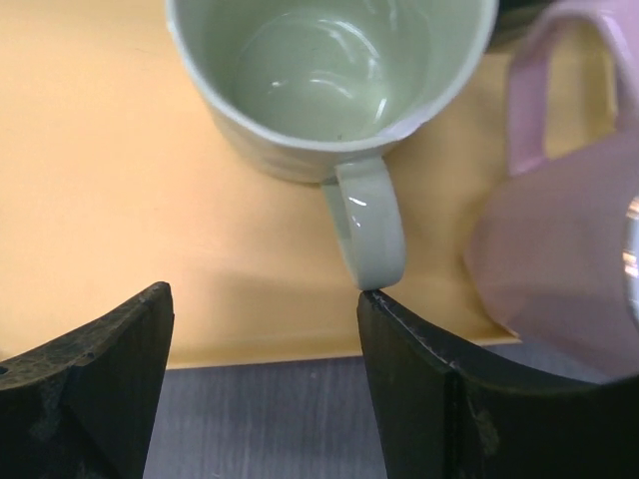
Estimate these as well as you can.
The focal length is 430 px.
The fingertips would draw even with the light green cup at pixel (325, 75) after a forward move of 102 millimeters.
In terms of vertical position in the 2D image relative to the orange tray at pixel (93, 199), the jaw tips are further down.
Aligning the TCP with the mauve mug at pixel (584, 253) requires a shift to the right.
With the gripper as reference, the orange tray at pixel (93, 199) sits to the left.
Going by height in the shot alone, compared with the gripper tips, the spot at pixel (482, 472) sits lower.
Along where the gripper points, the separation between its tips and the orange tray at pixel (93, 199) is 64 millimeters.
